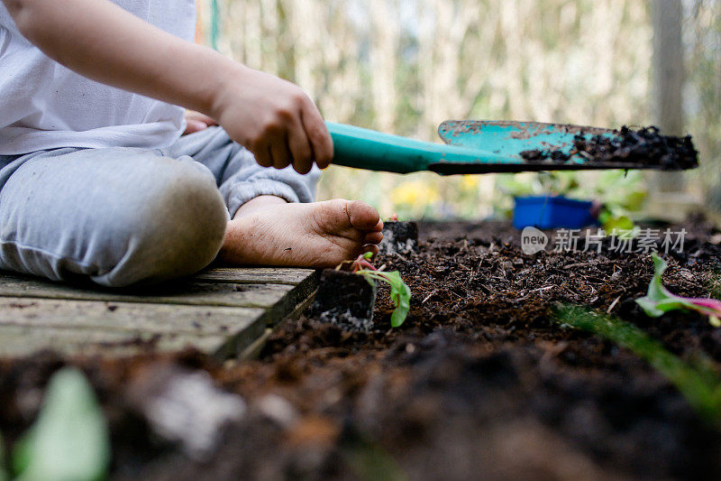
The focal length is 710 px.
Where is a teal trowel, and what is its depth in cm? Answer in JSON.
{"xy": [486, 150], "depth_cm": 53.1}
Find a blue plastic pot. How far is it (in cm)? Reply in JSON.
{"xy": [552, 212], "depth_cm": 96.9}
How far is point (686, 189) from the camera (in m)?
1.235
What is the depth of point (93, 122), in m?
0.576
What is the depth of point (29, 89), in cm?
51.3
